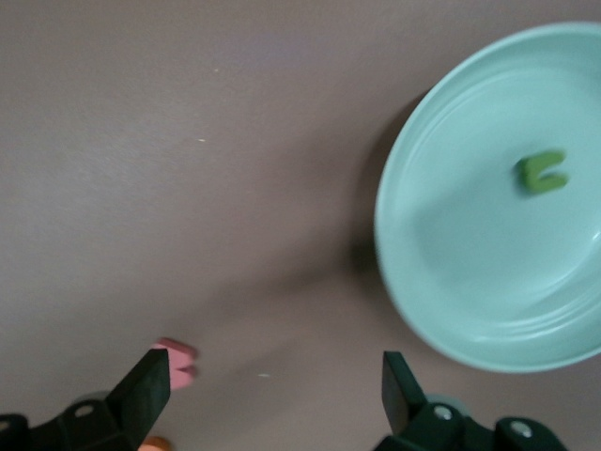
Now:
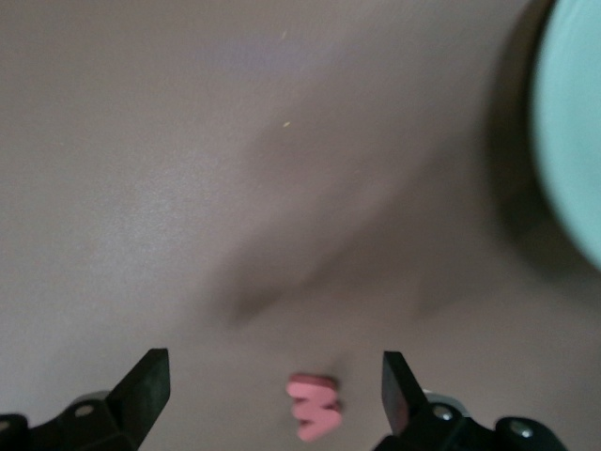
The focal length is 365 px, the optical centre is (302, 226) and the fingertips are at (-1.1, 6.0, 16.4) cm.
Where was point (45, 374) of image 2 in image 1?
out of view
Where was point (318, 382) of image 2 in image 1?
[178, 348]
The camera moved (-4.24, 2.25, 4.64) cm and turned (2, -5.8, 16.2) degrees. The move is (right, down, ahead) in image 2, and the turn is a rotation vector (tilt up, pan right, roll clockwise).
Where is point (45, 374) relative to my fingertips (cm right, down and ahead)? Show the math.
Match in image 1: out of view, so can't triangulate
Depth ≈ 19.9 cm
Right of the camera ≈ -14.2 cm
Down from the camera ≈ 8.2 cm
From the fingertips = (right, down, depth) - fingertips = (-14.2, 8.2, 19.9) - (-1.1, 6.0, 16.4) = (-13.1, 2.2, 3.5) cm
If I closed now, would that point be between the fingertips? no
